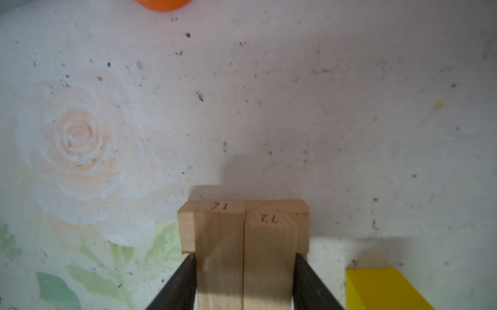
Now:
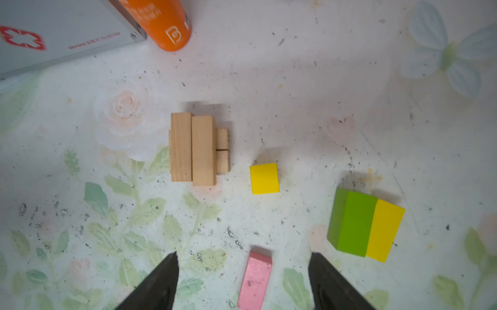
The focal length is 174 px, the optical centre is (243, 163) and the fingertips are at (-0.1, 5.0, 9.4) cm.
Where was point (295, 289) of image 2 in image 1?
out of view
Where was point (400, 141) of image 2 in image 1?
out of view
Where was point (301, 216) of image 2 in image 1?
out of view
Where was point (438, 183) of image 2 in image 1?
out of view
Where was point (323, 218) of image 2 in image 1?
out of view
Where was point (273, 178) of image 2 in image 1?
out of view
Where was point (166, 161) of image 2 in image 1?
[174, 250]
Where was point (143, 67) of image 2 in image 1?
[104, 53]
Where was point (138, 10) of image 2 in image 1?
out of view
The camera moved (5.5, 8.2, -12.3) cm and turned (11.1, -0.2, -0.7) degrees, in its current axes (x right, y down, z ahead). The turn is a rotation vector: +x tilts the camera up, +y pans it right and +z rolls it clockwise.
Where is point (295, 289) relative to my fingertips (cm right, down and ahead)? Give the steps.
In image 1: out of view, so can't triangulate
Estimated depth: about 21.5 cm
Right of the camera: about 6.5 cm
Down from the camera: about 14.5 cm
Offset = (right, down, depth) - fingertips = (6.5, 14.5, 21.5) - (-0.1, 5.0, 9.4) = (6.6, 9.5, 12.1) cm
Would the fingertips close on that exact spot? no
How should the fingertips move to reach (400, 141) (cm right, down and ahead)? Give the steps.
In image 1: out of view, so can't triangulate
Estimated depth: about 20.1 cm
Right of the camera: about 18.2 cm
Down from the camera: about -2.4 cm
Offset = (right, down, depth) - fingertips = (18.2, -2.4, 20.1) - (-0.1, 5.0, 9.4) = (18.3, -7.4, 10.7) cm
Would the fingertips close on that exact spot? no
